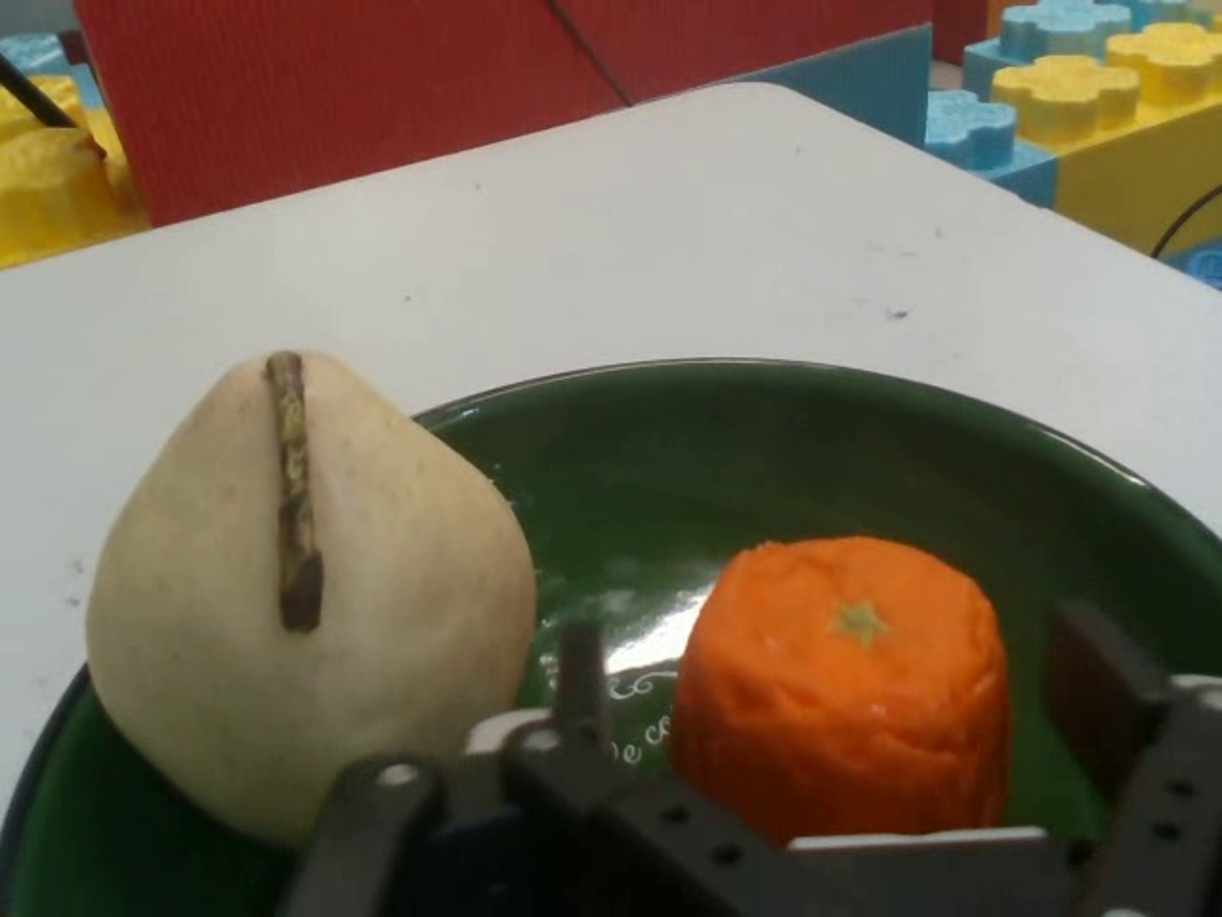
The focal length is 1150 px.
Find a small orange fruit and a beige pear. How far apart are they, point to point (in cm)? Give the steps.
Small orange fruit: pixel (839, 698), depth ≈ 17.2 cm
Beige pear: pixel (306, 593), depth ≈ 16.9 cm
Offset in the image plane ≈ 8.0 cm
Depth offset = 17.2 − 16.9 = 0.3 cm
Distance = √(offset in the image plane² + depth offset²) = √(8.0² + 0.3²) = 8.0 cm
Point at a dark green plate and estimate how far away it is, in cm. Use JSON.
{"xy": [762, 447], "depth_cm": 28.3}
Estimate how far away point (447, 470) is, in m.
0.196
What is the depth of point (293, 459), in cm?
17.3
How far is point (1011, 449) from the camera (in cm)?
25.6
